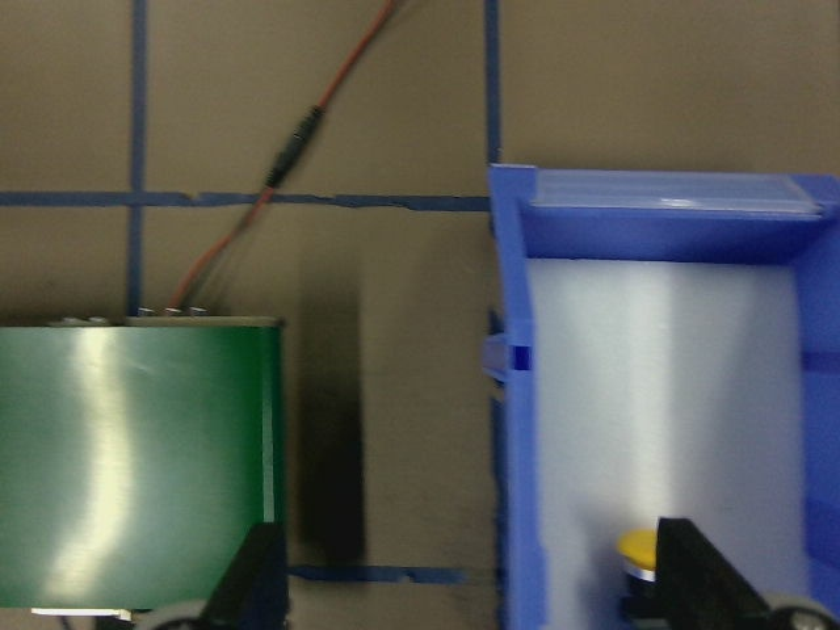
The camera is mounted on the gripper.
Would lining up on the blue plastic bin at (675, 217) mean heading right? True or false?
True.
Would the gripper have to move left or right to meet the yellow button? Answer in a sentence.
I'm going with right.
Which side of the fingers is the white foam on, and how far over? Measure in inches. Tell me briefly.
From here, 5.3in right.
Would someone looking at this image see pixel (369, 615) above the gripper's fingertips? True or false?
False.
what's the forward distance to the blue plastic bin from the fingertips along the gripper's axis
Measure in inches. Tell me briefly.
Still 7.4in.
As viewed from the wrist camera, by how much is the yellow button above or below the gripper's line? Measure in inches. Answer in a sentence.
Moving 3.7in down aligns it.
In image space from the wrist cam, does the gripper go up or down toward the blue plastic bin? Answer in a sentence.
Move up in the image.
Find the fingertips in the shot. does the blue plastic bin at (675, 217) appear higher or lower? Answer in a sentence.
The blue plastic bin at (675, 217) is higher in the shot.
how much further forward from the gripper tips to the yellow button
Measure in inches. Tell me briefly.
7.0in ahead.
